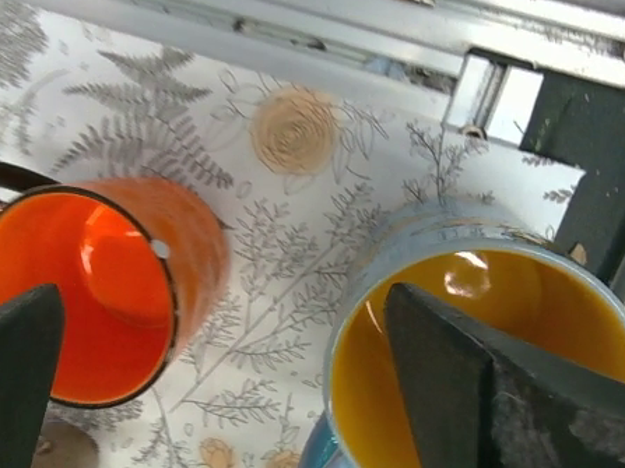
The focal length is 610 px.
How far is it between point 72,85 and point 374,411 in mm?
216

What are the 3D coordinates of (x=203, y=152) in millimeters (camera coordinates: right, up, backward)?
(-54, 40, -291)

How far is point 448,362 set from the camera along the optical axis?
4.53 inches

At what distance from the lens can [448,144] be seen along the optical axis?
27.6 cm

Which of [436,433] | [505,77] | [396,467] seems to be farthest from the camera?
[505,77]

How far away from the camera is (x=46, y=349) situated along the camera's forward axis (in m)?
0.13

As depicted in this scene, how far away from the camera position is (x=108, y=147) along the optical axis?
298 mm

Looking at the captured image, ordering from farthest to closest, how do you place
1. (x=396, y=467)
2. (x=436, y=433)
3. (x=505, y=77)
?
(x=505, y=77), (x=396, y=467), (x=436, y=433)

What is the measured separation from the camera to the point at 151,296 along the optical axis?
0.989 ft

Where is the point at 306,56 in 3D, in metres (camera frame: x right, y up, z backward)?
(-0.003, 0.085, -0.290)

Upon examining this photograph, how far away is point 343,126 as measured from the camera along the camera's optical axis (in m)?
0.28

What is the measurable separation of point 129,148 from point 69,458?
0.16 m

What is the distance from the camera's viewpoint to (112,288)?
302 mm

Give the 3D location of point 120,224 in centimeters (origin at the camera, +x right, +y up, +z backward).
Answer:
(-9.7, 0.5, -29.7)

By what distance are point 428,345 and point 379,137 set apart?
0.551 ft

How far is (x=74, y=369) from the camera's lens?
0.25m

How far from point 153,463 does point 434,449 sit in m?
0.25

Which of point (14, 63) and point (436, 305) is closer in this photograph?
point (436, 305)

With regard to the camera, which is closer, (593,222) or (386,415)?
(386,415)

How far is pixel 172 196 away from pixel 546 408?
0.684 feet

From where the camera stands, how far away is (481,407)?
0.10m

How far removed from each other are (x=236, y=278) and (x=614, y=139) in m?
0.18

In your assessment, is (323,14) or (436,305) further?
(323,14)
